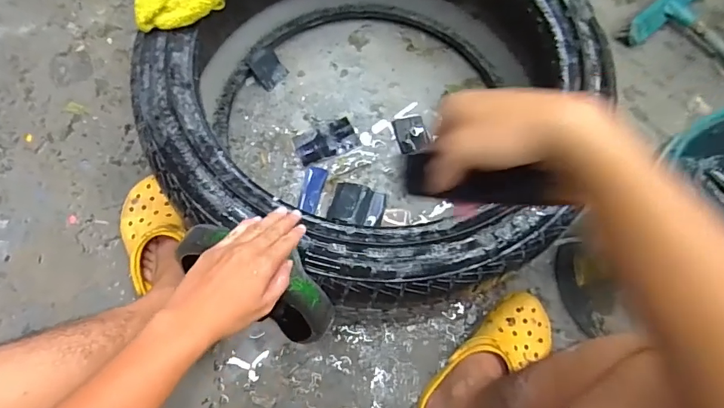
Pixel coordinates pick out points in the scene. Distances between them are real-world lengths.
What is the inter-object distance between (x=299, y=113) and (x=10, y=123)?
1.751ft

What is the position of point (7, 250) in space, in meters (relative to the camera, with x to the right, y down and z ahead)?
(-0.593, 0.078, 0.740)

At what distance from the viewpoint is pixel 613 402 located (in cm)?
34.5

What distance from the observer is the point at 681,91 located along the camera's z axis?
0.950 metres

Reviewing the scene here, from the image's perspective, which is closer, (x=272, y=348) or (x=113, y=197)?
(x=272, y=348)

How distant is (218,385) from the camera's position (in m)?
0.688

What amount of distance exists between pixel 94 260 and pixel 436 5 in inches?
31.65

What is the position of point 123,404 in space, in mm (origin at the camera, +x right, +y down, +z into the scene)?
(-165, 139, 306)

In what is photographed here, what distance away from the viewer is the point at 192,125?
565 millimetres

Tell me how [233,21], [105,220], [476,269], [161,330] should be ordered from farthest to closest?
[233,21] > [105,220] > [476,269] > [161,330]

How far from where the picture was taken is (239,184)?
1.782ft

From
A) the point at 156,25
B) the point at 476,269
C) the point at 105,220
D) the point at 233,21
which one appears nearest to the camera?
the point at 476,269

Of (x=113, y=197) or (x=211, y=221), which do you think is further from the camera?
(x=113, y=197)

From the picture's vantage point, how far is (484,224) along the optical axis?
0.536 meters

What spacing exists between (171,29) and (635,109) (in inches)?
33.44

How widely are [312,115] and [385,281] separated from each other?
450 mm

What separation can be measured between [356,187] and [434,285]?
311 millimetres

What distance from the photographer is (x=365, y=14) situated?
3.034 feet

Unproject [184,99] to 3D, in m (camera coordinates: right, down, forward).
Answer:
(-0.231, -0.136, 0.579)

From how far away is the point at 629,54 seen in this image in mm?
941

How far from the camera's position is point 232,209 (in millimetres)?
523

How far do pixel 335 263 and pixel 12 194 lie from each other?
0.642 metres

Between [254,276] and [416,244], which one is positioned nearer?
[254,276]
